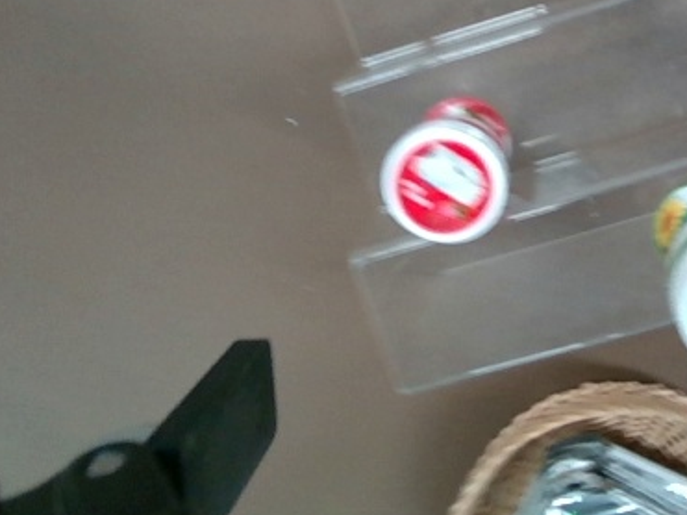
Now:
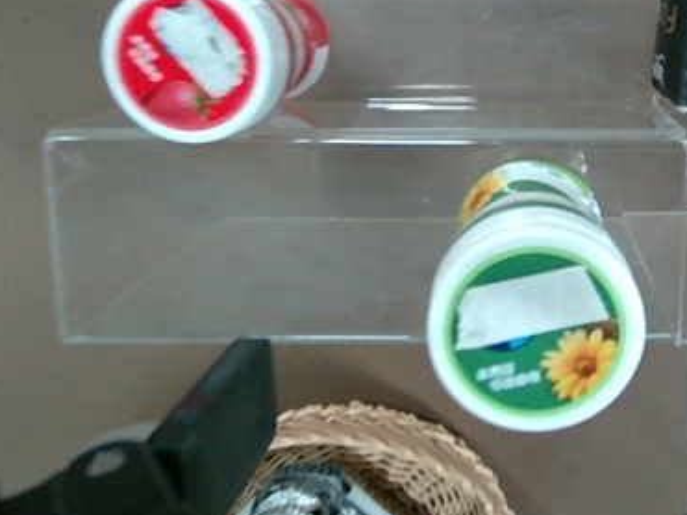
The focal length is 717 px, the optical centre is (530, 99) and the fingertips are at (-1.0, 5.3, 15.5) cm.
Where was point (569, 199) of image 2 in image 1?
out of view
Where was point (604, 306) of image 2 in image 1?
out of view
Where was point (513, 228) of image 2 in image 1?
out of view
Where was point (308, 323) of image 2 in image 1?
[566, 337]
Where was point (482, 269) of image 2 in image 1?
out of view
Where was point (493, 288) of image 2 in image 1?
out of view
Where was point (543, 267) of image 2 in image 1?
out of view
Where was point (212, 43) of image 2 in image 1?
[456, 170]
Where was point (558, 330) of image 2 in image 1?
out of view
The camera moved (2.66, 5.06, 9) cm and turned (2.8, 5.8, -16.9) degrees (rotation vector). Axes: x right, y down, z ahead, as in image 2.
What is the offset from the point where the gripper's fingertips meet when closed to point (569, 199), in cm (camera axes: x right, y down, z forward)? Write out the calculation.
Match in image 1: out of view, so can't triangulate
Depth by eye: about 21.8 cm
Right of the camera = (x - centre x) * depth / focal length = (569 - 530) * 21.8 / 717 = 1.2 cm
Down from the camera = (y - centre y) * depth / focal length = (199 - 99) * 21.8 / 717 = 3.0 cm
Offset = (right, down, depth) - fingertips = (1.2, 3.0, 21.8) - (-1.0, 5.3, 15.5) = (2.2, -2.3, 6.3) cm
Would the fingertips close on that exact spot? no
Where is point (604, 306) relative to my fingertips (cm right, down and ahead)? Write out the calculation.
Match in image 1: out of view, so can't triangulate
Depth by eye: about 18.0 cm
Right of the camera = (x - centre x) * depth / focal length = (604 - 530) * 18.0 / 717 = 1.9 cm
Down from the camera = (y - centre y) * depth / focal length = (306 - 99) * 18.0 / 717 = 5.2 cm
Offset = (right, down, depth) - fingertips = (1.9, 5.2, 18.0) - (-1.0, 5.3, 15.5) = (2.9, -0.1, 2.5) cm
Would the fingertips close on that exact spot? no
